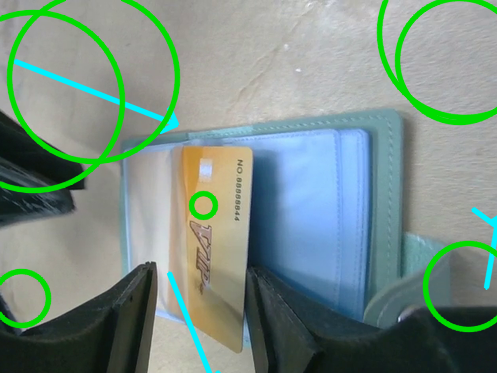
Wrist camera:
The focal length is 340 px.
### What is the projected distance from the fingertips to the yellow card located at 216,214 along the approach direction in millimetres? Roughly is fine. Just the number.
21

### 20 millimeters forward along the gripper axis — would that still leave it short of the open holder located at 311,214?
no

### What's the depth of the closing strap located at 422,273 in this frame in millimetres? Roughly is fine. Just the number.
106

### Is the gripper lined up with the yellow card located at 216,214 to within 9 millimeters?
no

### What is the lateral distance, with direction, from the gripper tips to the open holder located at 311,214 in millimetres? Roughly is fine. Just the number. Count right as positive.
+43

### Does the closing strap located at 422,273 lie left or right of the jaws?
right

